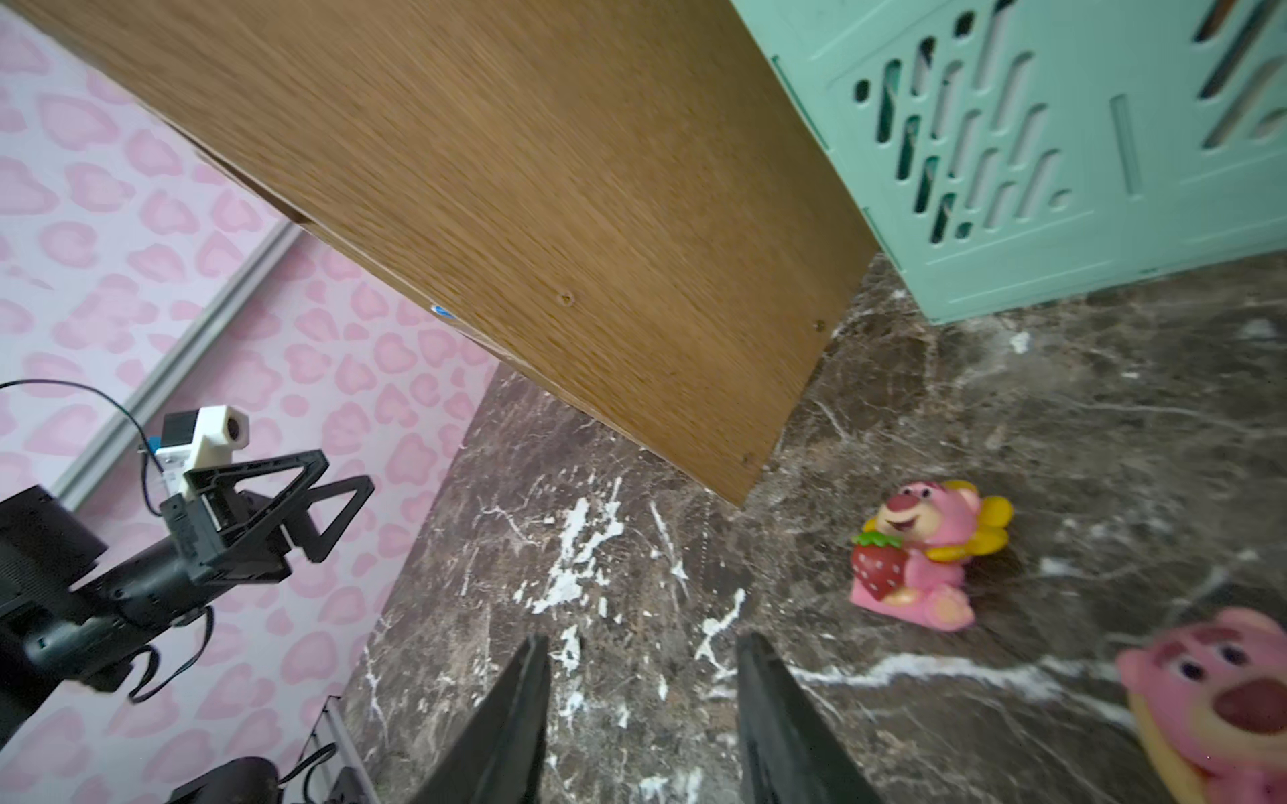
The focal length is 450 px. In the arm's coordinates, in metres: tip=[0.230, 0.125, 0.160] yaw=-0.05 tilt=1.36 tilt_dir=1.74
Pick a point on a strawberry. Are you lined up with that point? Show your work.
Strawberry: at (878, 559)
Spot straight below the gripper: (925, 774)
Error right in the picture ≈ 0.024 m (measured in the arm's xy plane; from this camera angle, the point appears left of the landing spot)
Error up in the picture ≈ 0.054 m
Picture right, in the arm's axes = (cos(yaw), sin(yaw)) = (cos(-0.05), sin(-0.05)) = (0.999, -0.050)
Picture up, in the arm's axes = (-sin(yaw), cos(yaw)) = (0.050, 0.999)
Move = error right × picture right + error up × picture up = 0.024 × (0.999, -0.050) + 0.054 × (0.050, 0.999) = (0.027, 0.053) m
Target = tip + move = (0.230, 0.125) + (0.027, 0.053) = (0.257, 0.178) m
Length of the move = √(0.027² + 0.053²) = 0.059 m
Lined up (within 0.02 m)? 0.059 ≥ 0.02, so no
